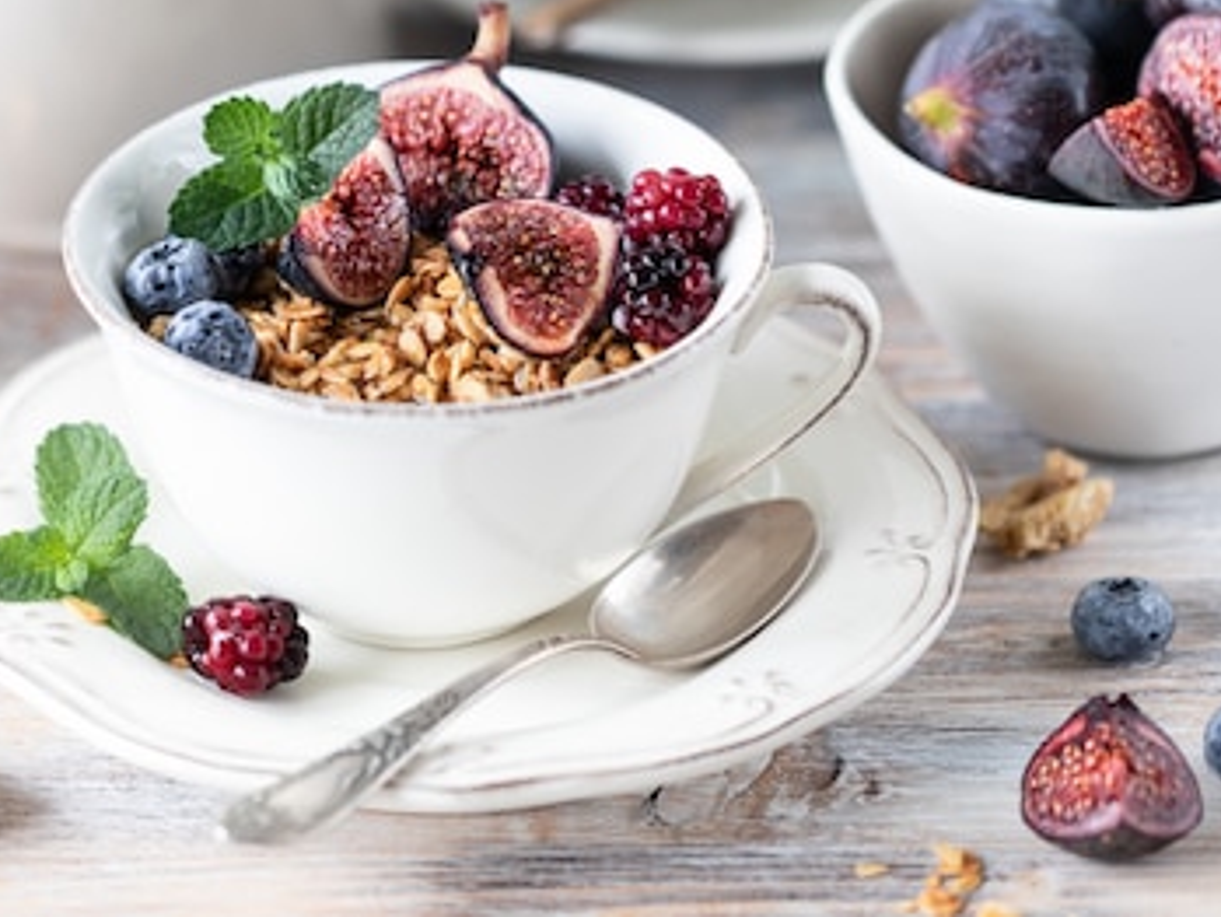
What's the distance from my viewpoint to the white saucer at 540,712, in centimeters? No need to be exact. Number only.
74

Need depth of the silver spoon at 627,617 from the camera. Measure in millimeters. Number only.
752

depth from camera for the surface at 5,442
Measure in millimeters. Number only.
804

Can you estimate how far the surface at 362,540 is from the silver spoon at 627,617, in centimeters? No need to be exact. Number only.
5

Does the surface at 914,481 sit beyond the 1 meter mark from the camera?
no

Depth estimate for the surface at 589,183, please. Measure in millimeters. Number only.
782

